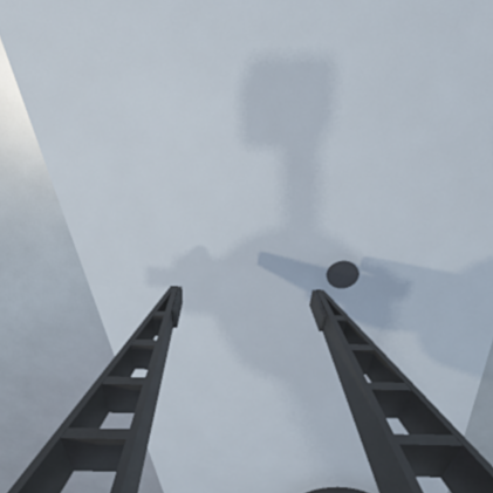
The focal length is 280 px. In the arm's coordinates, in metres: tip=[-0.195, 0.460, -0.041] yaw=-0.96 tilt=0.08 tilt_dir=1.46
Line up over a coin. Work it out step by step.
Coin: at (342, 274)
Spot straight below the gripper: (246, 242)
Gap right in the image: about 0.057 m
Gap up in the image: about -0.016 m
Image right, in the arm's axes = (cos(yaw), sin(yaw)) = (cos(-0.96), sin(-0.96)) = (0.574, -0.819)
Image up, in the arm's axes = (-sin(yaw), cos(yaw)) = (0.819, 0.574)
Move = gap right * image right + gap up * image up = 0.057 * (0.574, -0.819) + (-0.016) * (0.819, 0.574) = (0.020, -0.056) m
New position = tip + move = (-0.195, 0.460) + (0.020, -0.056) = (-0.175, 0.404) m
Length of the move = sqrt(0.020^2 + (-0.056)^2) = 0.059 m
Lined up before moving (within 0.02 m)? 0.059 >= 0.02, so no
